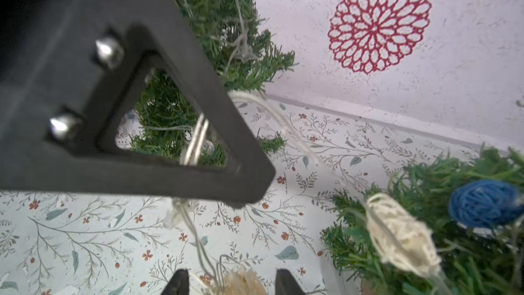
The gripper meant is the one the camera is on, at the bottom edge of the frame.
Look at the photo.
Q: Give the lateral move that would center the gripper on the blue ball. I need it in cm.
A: right by 14.3
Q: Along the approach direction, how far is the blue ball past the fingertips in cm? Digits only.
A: 3.9
